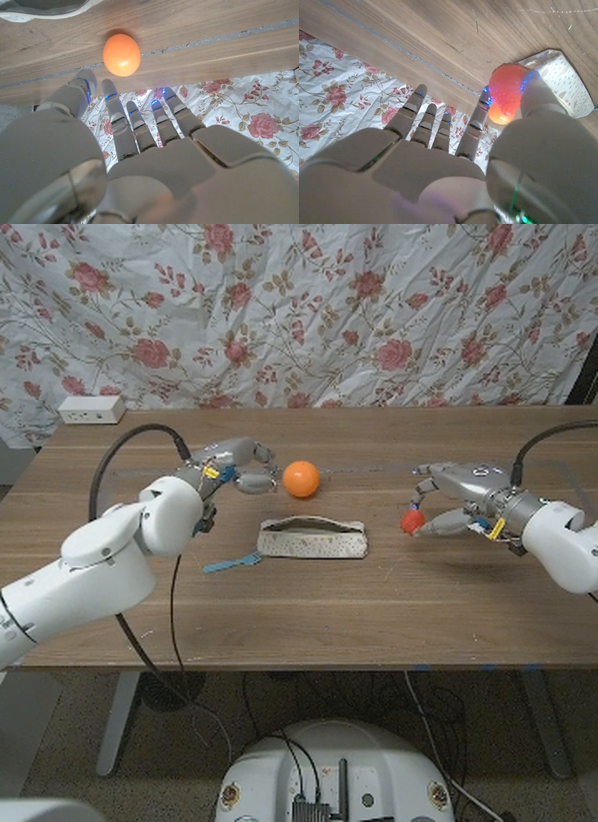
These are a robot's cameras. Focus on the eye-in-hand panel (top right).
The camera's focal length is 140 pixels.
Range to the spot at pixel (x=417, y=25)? 24.9 centimeters
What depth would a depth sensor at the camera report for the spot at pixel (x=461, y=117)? 71.8 centimeters
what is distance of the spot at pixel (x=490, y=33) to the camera 21.1 centimeters
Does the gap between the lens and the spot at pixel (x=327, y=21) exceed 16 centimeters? Yes
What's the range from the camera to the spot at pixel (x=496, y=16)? 18.3 centimeters
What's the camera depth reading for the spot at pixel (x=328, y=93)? 48.5 centimeters
